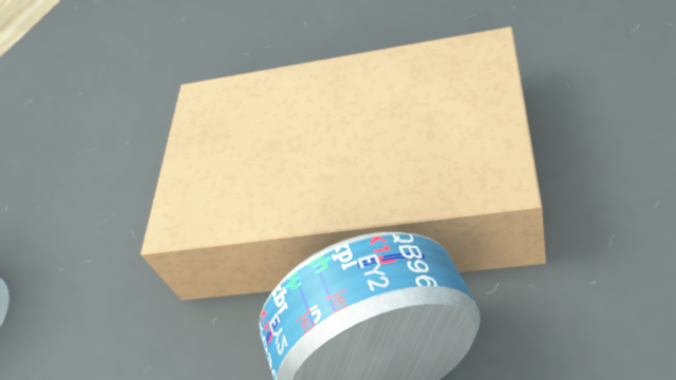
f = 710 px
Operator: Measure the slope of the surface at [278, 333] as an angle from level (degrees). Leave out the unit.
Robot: 47
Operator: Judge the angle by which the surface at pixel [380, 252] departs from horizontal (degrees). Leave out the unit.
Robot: 24
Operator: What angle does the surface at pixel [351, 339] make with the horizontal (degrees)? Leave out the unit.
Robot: 90
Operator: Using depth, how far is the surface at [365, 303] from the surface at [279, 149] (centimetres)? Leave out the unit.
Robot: 13
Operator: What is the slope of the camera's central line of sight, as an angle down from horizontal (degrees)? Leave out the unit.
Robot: 50
